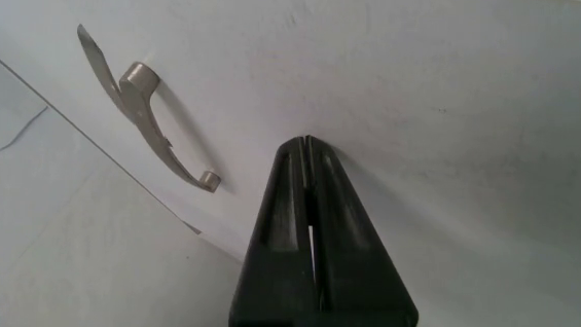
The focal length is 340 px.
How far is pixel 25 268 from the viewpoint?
3.036ft

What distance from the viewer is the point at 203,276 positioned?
34.11 inches

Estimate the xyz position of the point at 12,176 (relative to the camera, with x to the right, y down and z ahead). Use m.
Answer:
(-0.907, 0.042, 1.061)

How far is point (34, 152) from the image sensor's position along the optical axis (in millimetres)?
1092

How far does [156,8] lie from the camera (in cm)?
11.9

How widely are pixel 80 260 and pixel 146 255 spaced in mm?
195

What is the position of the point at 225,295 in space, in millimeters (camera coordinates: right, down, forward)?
(-164, 334, 839)

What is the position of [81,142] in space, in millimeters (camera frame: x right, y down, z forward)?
(-691, -70, 1086)

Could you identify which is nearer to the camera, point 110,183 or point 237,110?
point 237,110

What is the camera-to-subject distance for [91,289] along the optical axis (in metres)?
0.880

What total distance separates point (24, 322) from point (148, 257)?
367mm

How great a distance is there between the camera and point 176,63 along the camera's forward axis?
140 mm

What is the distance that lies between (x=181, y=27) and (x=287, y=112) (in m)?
0.048

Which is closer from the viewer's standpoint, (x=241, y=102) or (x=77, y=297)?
(x=241, y=102)

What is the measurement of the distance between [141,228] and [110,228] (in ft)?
0.313

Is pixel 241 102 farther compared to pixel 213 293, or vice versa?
pixel 213 293

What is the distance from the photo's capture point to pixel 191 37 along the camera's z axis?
0.120 meters

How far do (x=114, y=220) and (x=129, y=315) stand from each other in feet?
0.881

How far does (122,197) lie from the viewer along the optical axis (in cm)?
98.3

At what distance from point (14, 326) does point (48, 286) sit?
12.1 centimetres

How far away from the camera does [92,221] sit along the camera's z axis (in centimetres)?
96.1
